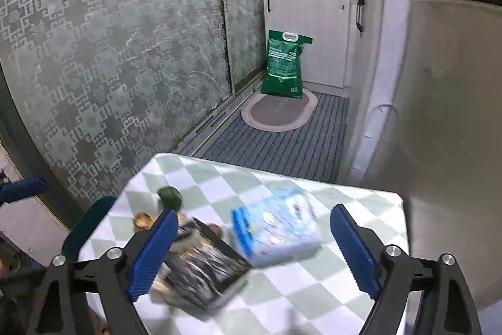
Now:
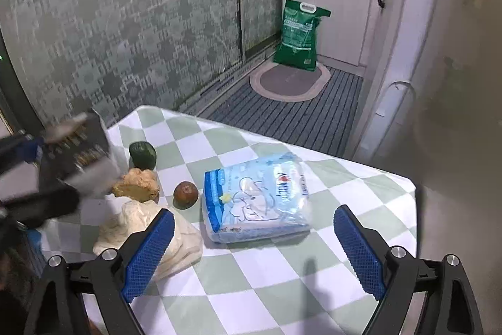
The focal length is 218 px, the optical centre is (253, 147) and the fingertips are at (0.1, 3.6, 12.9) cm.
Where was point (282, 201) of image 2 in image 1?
[298, 226]
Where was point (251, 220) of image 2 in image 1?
[276, 244]
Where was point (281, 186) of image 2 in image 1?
[295, 215]
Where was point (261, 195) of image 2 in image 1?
[281, 224]
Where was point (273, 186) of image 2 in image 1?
[290, 216]
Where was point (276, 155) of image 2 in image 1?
[287, 191]
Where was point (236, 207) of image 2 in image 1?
[262, 235]
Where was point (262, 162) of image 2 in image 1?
[278, 197]
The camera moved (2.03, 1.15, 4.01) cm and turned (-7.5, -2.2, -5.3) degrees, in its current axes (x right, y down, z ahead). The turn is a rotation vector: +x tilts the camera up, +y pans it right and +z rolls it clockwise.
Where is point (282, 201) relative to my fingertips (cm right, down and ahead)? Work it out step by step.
Same point in image 1: (298, 226)
Lens distortion: too large to triangulate
Depth ≈ 13.8 cm
Right of the camera = (x - centre x) × depth / focal length = (282 - 253) × 13.8 / 218 = 1.8 cm
Down from the camera = (y - centre y) × depth / focal length = (201 - 147) × 13.8 / 218 = 3.4 cm
From the fingertips = (right, down, depth) - fingertips = (1.8, 3.4, 13.8) - (0.1, 3.6, 12.9) = (1.7, -0.2, 0.9) cm
Between the fingers? maybe
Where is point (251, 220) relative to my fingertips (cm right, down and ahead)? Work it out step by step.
Same point in image 1: (276, 244)
Lens distortion: small
Corrected for the turn = (276, 244) rotated by (7.5, 2.2, 5.3) degrees = (276, 214)
Shift in x = 276 - 251 = 25 px
Pixels from centre = 276 - 253 = 23 px
Depth = (focal length × move right - pixels from centre × move ahead) / shift = (218 × 2.03 - 23 × 4.01) / 25 = (442.54 - 92.23) / 25 = 350.31 / 25 = 14.0 cm
Right of the camera ≈ -0.1 cm
Down from the camera ≈ 4.9 cm
From the fingertips = (right, down, depth) - fingertips = (-0.1, 4.9, 14.0) - (0.1, 3.6, 12.9) = (-0.2, 1.3, 1.1) cm
Between the fingers? maybe
